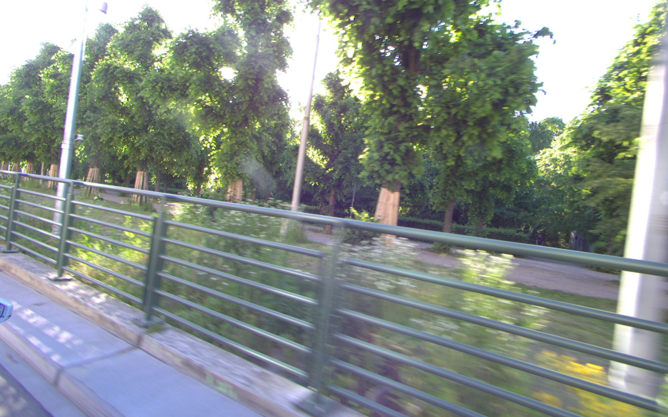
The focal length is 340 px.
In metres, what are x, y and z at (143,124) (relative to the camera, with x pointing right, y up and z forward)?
(-9.31, 4.35, 16.64)

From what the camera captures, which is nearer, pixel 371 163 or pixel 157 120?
pixel 371 163

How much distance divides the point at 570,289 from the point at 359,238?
21.5 feet

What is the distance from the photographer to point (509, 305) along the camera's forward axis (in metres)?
6.31

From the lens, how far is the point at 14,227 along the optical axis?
5.36m

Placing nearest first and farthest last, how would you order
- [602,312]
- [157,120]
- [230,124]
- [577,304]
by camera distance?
[602,312] < [577,304] < [230,124] < [157,120]

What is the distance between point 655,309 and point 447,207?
14047 mm

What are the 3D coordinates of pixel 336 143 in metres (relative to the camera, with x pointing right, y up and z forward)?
(0.08, 3.84, 18.33)

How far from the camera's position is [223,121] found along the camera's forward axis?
1278 centimetres

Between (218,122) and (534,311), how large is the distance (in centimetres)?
1155

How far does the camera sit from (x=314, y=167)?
706 inches

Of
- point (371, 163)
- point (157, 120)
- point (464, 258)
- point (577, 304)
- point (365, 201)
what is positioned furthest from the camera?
point (365, 201)

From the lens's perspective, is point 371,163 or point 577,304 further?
point 371,163

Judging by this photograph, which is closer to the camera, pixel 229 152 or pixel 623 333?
pixel 623 333

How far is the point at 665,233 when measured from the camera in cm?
214

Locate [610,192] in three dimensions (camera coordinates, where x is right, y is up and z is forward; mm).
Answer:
(5533, 496, 6904)

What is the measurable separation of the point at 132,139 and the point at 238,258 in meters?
15.0

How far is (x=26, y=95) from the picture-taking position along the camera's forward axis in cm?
2260

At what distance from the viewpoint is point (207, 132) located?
14.2m

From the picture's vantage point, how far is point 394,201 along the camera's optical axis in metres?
9.98

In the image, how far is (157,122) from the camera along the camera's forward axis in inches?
665

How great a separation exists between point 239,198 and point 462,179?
991 centimetres

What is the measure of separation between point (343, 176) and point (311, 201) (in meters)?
26.3
